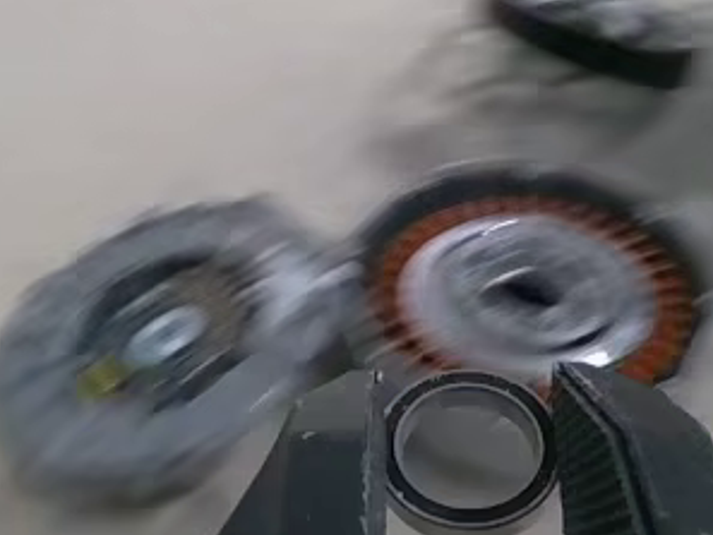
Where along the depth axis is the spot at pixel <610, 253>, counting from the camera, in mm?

243

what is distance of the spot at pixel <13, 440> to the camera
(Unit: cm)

22.0

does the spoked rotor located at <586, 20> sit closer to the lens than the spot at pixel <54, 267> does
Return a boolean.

false

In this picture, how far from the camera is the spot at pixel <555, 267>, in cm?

24.0

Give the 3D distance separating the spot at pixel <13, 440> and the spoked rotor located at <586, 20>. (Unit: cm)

22.7

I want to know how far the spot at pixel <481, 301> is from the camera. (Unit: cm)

23.2

